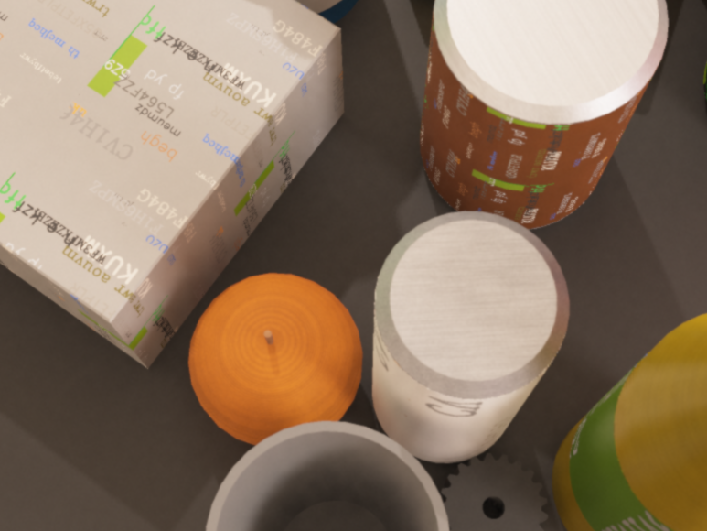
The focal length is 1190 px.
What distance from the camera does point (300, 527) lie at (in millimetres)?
431

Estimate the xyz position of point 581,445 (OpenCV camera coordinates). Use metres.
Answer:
(0.073, 0.057, 0.380)

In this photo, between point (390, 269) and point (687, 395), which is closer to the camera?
point (687, 395)

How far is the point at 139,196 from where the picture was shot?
397 millimetres

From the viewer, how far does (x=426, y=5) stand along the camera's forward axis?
497 millimetres

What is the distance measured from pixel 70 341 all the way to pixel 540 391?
7.08 inches

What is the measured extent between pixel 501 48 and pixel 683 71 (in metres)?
0.15

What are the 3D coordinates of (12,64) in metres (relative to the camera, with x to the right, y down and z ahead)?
(-0.118, -0.070, 0.412)

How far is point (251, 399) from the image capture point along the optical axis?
1.302 ft

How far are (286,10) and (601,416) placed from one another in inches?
6.98

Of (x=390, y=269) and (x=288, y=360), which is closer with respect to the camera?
(x=390, y=269)

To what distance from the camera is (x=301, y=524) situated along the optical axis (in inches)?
16.98

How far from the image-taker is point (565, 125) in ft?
1.21

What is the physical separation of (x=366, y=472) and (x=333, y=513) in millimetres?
54

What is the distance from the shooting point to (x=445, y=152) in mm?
427

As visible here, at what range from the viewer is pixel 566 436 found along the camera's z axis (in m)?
0.44

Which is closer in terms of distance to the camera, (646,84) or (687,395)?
(687,395)

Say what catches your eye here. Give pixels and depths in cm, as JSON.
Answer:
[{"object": "can", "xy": [533, 95], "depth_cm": 36.4}, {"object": "gear", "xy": [497, 492], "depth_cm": 41.6}]
